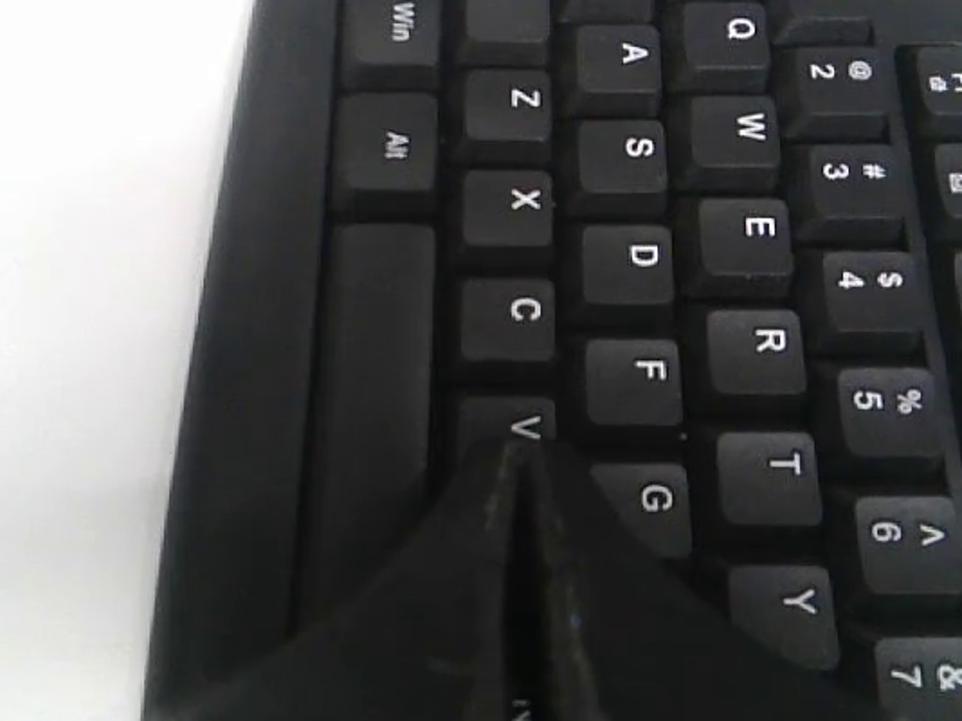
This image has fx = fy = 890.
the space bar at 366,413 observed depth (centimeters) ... 13.1
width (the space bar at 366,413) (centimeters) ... 1.7
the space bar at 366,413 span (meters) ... 0.052
